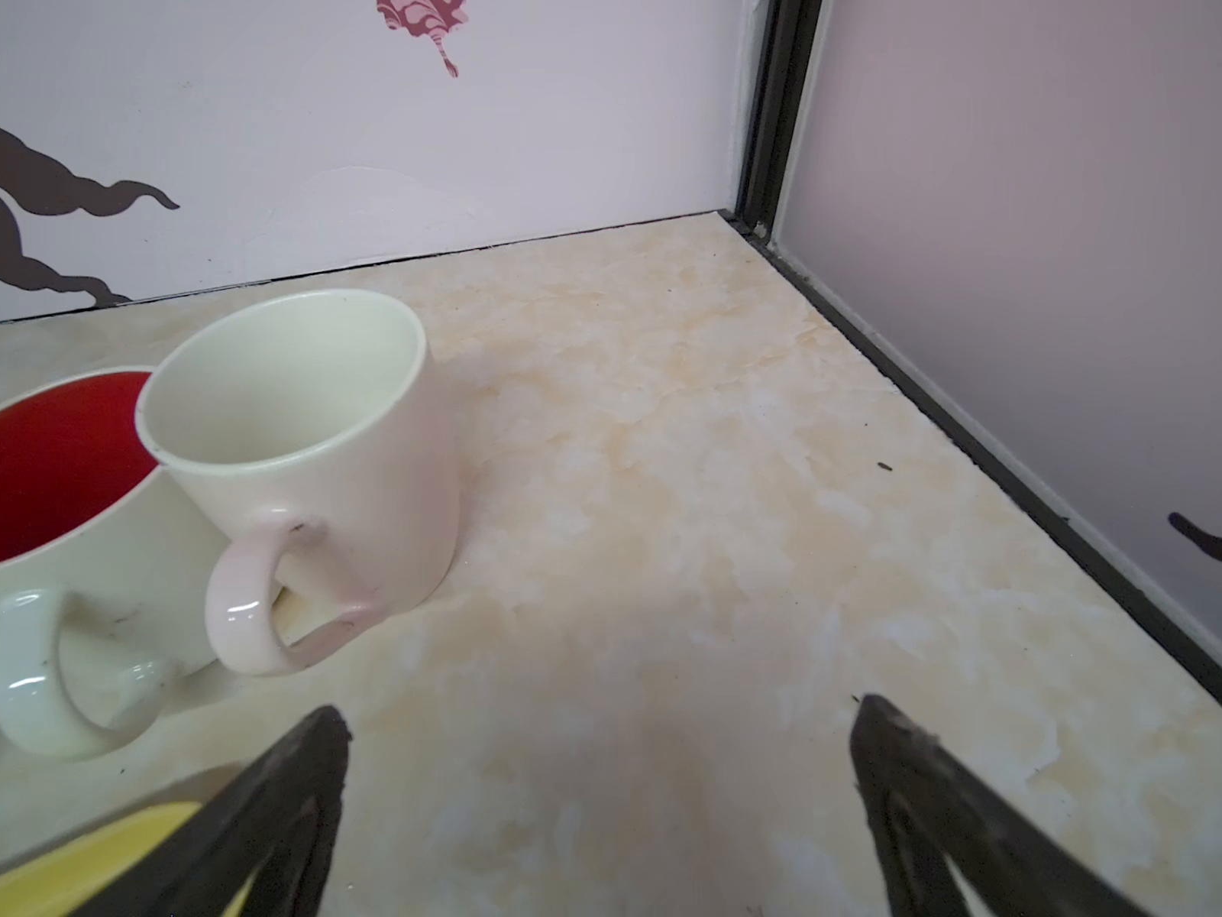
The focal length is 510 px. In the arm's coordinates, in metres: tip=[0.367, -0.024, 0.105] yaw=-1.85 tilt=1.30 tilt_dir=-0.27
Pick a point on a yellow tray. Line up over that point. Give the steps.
Yellow tray: at (60, 880)
Spot straight below the gripper: (613, 860)
Error right in the picture ≈ -0.164 m
Error up in the picture ≈ -0.006 m
Picture right, in the arm's axes = (cos(yaw), sin(yaw)) = (cos(-1.85), sin(-1.85)) = (-0.276, -0.961)
Picture up, in the arm's axes = (-sin(yaw), cos(yaw)) = (0.961, -0.276)
Move = error right * picture right + error up * picture up = -0.164 * (-0.276, -0.961) + (-0.006) * (0.961, -0.276) = (0.039, 0.159) m
Goal = tip + move = (0.367, -0.024) + (0.039, 0.159) = (0.406, 0.135) m
Distance to move = sqrt(0.039^2 + 0.159^2) = 0.164 m
Already lined up (within 0.02 m)? 0.164 >= 0.02, so no
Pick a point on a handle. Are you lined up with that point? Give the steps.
Handle: at (40, 717)
Spot straight below the gripper: (613, 860)
Error right in the picture ≈ -0.152 m
Error up in the picture ≈ 0.018 m
Picture right, in the arm's axes = (cos(yaw), sin(yaw)) = (cos(-1.85), sin(-1.85)) = (-0.276, -0.961)
Picture up, in the arm's axes = (-sin(yaw), cos(yaw)) = (0.961, -0.276)
Move = error right * picture right + error up * picture up = -0.152 * (-0.276, -0.961) + 0.018 * (0.961, -0.276) = (0.059, 0.141) m
Goal = tip + move = (0.367, -0.024) + (0.059, 0.141) = (0.426, 0.117) m
Distance to move = sqrt(0.059^2 + 0.141^2) = 0.153 m
Lined up (within 0.02 m)? 0.153 >= 0.02, so no
